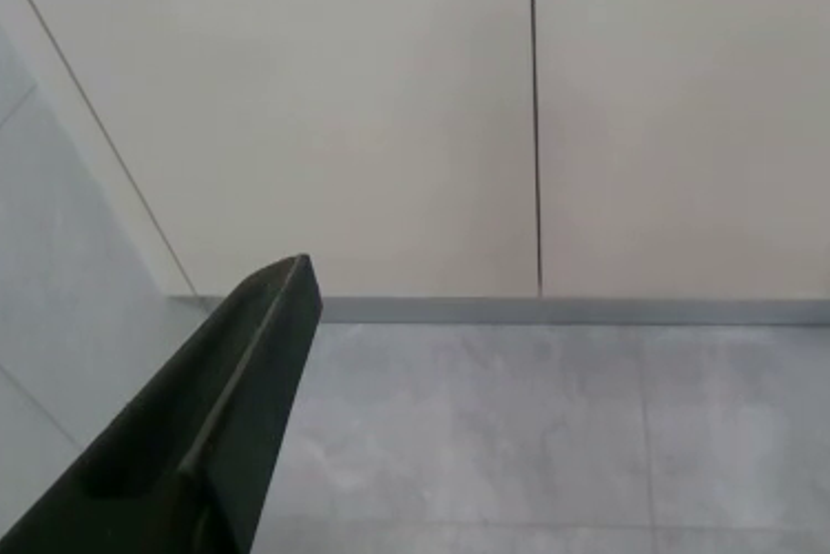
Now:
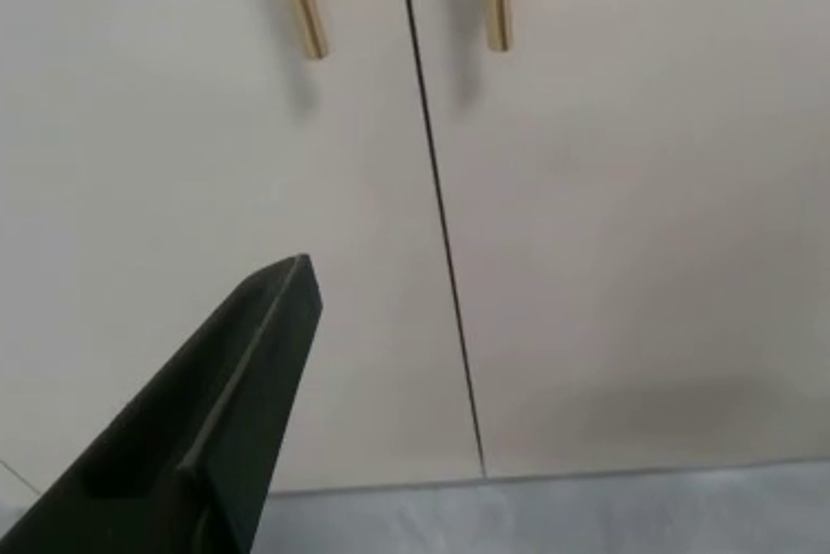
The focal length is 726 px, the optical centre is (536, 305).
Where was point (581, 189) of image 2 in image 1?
[633, 5]
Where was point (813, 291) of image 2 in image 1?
[806, 114]
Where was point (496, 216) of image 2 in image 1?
[572, 25]
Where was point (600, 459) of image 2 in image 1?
[636, 281]
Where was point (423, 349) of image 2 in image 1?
[507, 149]
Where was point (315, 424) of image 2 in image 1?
[416, 220]
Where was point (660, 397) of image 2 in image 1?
[686, 216]
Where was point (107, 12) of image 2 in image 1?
out of view
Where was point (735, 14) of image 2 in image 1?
out of view
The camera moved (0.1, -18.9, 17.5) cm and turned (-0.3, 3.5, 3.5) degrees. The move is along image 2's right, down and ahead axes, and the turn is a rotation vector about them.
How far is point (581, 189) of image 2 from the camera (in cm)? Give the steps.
Same point in image 1: (633, 5)
Lens distortion: small
Without the rotation = (633, 5) rotated by (0.3, -3.5, -3.5) degrees = (570, -2)
Parallax in y = -2 - 189 = -191 px
Pixels from centre = -2 - 305 = -307 px
Depth = (focal length · move down - pixels from centre · move ahead) / parallax = (726 · (-18.9) - (-307) · 17.5) / (-191) = (-13721.4 - (-5372.5)) / (-191) = -8348.9 / (-191) = 43.7 cm
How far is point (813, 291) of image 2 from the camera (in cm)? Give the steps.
Same point in image 1: (806, 114)
Lens distortion: small
Without the rotation = (806, 114) rotated by (0.3, -3.5, -3.5) degrees = (745, 99)
Parallax in y = 99 - 291 = -192 px
Pixels from centre = 99 - 305 = -206 px
Depth = (focal length · move down - pixels from centre · move ahead) / parallax = (726 · (-18.9) - (-206) · 17.5) / (-192) = (-13721.4 - (-3605)) / (-192) = -10116.4 / (-192) = 52.7 cm
